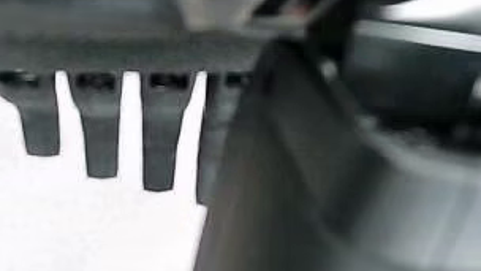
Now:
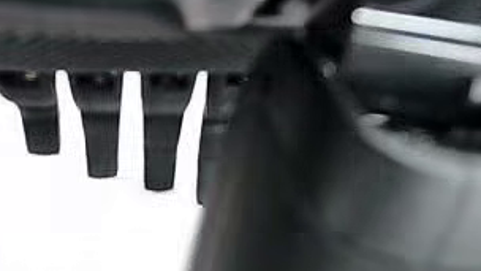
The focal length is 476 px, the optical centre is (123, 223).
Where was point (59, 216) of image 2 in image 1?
out of view
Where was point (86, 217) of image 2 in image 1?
out of view
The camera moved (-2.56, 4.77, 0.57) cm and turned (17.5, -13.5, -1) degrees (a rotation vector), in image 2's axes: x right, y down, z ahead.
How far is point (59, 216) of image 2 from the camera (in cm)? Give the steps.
In image 1: out of view, so can't triangulate
Depth by eye ≈ 63.9 cm
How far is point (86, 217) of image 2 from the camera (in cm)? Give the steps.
In image 1: out of view, so can't triangulate
Depth by eye ≈ 65.6 cm
